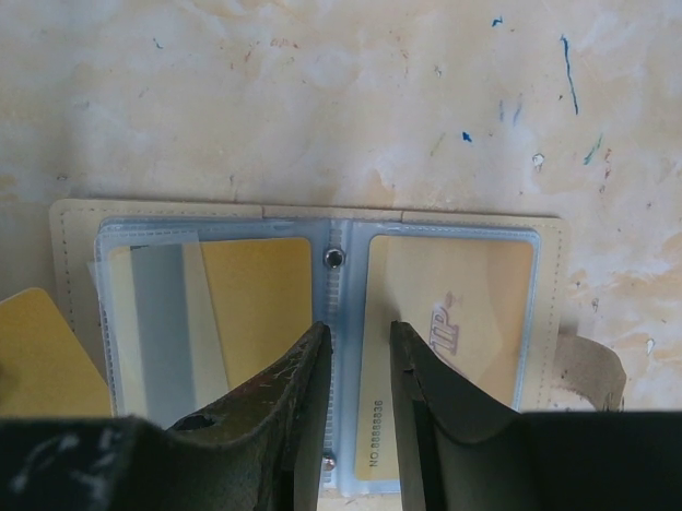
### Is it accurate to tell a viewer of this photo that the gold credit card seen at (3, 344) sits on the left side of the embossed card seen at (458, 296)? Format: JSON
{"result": "yes"}

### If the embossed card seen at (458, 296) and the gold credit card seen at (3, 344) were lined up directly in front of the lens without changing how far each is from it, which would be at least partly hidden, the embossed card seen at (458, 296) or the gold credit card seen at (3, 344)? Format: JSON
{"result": "the embossed card"}

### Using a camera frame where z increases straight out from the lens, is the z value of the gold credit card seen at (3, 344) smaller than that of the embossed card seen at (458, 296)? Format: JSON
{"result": "yes"}

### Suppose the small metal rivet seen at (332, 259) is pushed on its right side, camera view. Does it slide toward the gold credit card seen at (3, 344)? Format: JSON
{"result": "yes"}

